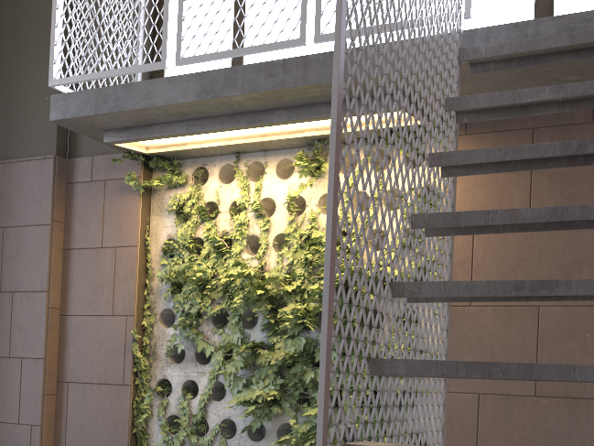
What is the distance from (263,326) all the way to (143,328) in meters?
0.99

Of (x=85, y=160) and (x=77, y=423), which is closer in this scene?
(x=77, y=423)

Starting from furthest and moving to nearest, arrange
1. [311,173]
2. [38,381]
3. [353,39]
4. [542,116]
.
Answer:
[38,381], [311,173], [542,116], [353,39]

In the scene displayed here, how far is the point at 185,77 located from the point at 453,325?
210cm

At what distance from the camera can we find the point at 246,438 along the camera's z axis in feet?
17.4

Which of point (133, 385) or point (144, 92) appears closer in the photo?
point (144, 92)

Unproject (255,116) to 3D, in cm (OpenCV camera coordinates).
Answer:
(-24, -60, 488)

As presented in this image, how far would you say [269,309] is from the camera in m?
5.27

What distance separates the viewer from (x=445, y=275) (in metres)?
3.65

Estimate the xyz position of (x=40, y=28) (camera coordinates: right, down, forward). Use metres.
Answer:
(-1.95, -1.45, 6.52)

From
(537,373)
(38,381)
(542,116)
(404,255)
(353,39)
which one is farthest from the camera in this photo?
(38,381)

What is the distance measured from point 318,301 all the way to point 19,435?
8.60 ft

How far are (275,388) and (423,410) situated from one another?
2.21 meters

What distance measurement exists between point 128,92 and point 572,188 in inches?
103

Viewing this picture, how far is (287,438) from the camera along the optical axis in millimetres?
4963

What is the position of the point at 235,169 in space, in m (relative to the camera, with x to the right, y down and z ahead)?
(-0.43, -0.36, 5.74)

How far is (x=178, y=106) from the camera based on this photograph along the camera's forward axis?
4.87 m

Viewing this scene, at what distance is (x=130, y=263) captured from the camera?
5862 millimetres

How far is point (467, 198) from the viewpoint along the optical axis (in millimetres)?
4755

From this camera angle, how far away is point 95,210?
6.10 m

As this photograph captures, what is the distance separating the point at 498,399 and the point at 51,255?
3485 millimetres

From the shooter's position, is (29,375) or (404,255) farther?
(29,375)

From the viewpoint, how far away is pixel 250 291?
17.3 feet
